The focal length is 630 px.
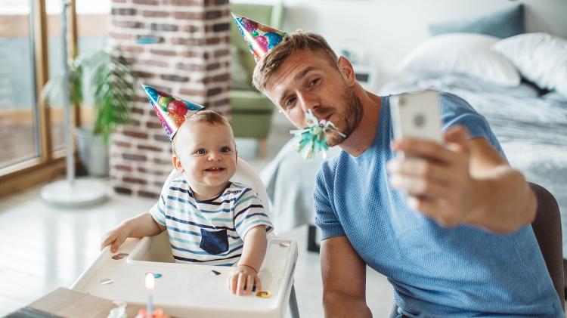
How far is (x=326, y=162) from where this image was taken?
5.34ft

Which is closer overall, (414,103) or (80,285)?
(414,103)

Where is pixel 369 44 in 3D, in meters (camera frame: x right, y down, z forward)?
(0.74, -0.98, 5.46)

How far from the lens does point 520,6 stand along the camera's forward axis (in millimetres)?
4871

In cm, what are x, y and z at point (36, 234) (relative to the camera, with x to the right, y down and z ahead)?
(-137, 42, 351)

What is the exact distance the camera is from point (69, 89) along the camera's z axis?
4.03m

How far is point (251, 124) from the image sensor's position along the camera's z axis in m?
4.92

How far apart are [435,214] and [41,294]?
2.37 metres

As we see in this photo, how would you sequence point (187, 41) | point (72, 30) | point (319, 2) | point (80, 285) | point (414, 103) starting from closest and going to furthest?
point (414, 103) → point (80, 285) → point (187, 41) → point (72, 30) → point (319, 2)

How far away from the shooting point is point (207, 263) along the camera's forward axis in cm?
174

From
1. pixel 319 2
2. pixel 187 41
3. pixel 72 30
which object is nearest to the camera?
pixel 187 41

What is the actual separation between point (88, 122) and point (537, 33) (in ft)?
11.1

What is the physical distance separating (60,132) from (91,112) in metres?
0.28

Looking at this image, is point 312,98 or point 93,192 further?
point 93,192

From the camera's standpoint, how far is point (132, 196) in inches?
164

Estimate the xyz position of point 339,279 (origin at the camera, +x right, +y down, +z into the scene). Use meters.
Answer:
(0.14, 0.31, 1.61)

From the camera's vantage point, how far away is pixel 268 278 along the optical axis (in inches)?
58.5

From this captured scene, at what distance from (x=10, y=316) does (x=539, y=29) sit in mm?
4710

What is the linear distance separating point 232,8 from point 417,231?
4372 mm

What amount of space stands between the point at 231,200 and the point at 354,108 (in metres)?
0.46

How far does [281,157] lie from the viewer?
10.3 feet

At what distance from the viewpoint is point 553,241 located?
1.55 meters
